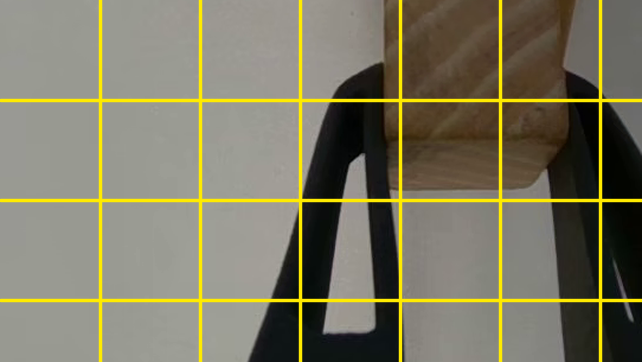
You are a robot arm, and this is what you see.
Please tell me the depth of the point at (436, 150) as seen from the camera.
11.0cm
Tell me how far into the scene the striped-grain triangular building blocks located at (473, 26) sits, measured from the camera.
10.8cm
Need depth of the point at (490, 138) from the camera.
10.5cm
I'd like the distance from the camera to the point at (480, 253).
20.3cm
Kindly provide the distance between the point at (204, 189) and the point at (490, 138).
11.9cm
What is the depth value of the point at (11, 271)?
24.3cm
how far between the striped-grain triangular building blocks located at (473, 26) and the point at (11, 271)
18.3cm
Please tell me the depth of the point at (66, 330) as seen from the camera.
25.2cm
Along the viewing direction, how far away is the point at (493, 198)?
19.3cm
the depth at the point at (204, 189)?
21.1cm
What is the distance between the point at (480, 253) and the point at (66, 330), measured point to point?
13.3cm
